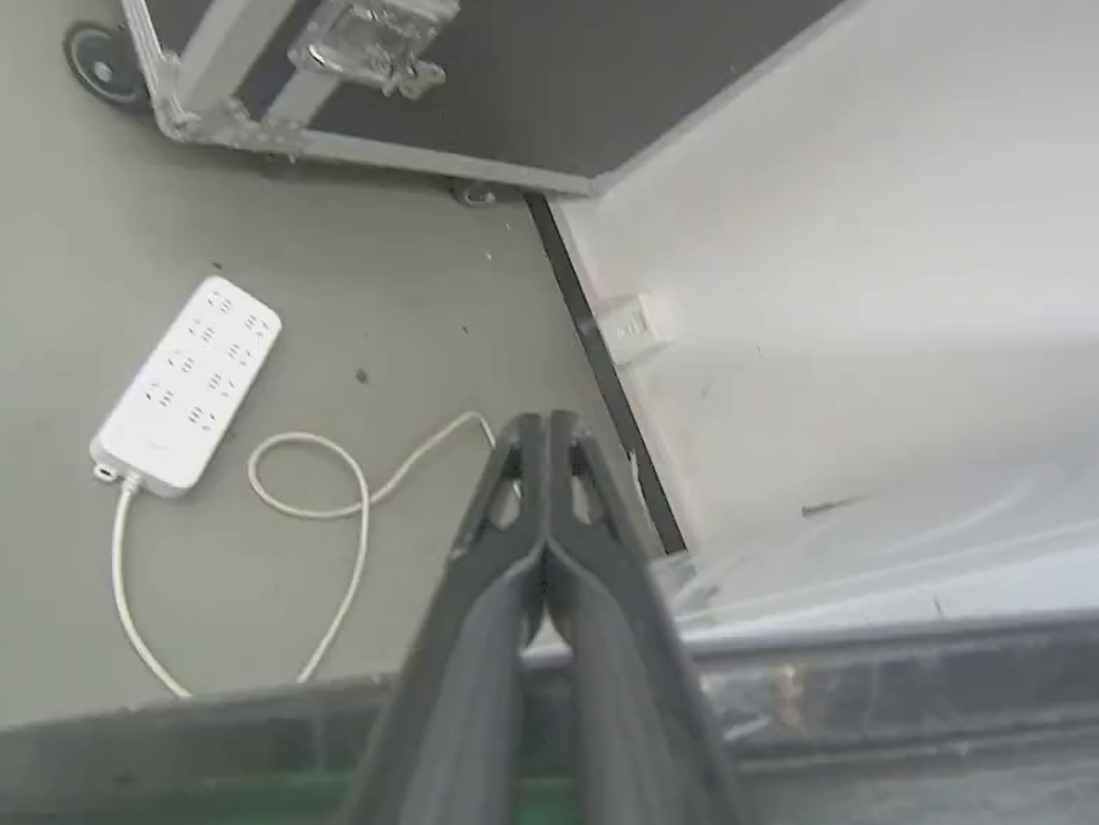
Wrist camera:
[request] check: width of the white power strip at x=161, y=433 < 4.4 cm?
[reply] No.
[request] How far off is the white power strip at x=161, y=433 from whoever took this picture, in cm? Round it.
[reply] Approximately 68 cm.
